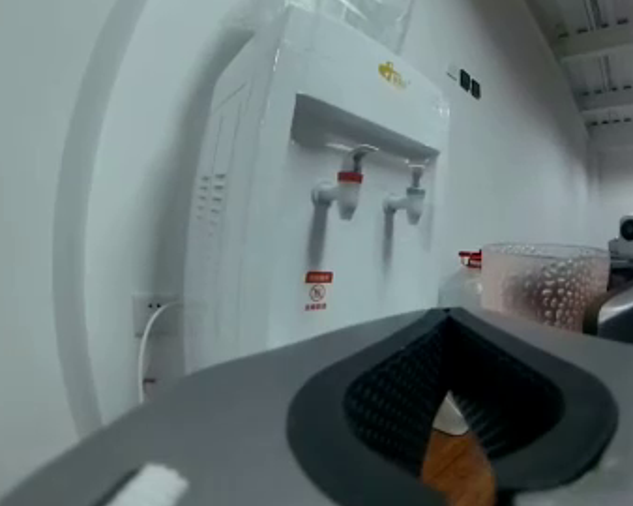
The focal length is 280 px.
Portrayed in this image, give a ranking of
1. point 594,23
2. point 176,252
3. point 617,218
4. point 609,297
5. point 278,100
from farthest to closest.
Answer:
point 617,218
point 594,23
point 176,252
point 278,100
point 609,297

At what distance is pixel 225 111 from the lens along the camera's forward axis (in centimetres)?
34.6

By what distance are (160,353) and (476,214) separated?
139.3cm

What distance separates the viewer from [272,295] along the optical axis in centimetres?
30.6

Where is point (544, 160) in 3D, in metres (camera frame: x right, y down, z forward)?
(1.994, -0.736, 1.858)

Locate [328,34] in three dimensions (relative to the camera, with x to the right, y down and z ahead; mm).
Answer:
(0, -225, 241)

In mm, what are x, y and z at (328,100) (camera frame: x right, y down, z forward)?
(6, -153, 260)

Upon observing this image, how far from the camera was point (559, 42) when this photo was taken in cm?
183.7

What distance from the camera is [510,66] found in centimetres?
133.5

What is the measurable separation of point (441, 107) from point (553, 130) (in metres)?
2.854

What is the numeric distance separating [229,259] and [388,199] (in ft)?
0.693

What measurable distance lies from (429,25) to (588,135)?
526.6 cm

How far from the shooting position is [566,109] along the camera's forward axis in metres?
2.268

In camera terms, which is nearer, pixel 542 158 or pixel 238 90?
pixel 238 90

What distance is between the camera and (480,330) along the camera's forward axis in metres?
0.086

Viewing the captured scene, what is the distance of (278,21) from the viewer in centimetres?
23.6

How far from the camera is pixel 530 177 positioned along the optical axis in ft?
5.578

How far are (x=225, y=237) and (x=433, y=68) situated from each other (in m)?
1.156

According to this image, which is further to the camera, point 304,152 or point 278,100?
point 304,152

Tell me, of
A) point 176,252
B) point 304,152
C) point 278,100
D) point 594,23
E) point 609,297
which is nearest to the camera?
point 609,297

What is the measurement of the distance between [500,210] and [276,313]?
5.379 ft

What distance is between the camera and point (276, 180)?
0.851 feet

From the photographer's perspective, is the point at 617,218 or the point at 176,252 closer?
the point at 176,252
